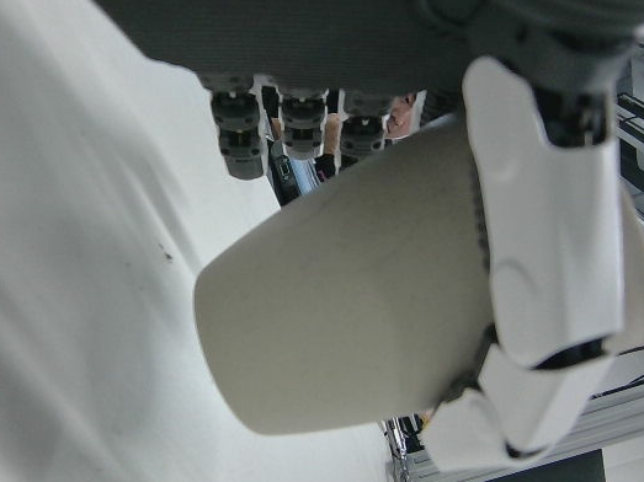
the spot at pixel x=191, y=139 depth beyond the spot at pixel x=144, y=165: 8.9 cm
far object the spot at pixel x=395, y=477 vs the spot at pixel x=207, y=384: the spot at pixel x=395, y=477
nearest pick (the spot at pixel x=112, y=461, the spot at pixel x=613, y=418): the spot at pixel x=112, y=461
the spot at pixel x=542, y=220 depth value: 7.8 cm
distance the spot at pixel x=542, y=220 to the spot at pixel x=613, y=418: 78.7 cm
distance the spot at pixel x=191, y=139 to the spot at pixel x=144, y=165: 9.3 cm
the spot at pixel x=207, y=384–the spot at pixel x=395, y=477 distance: 55.8 cm
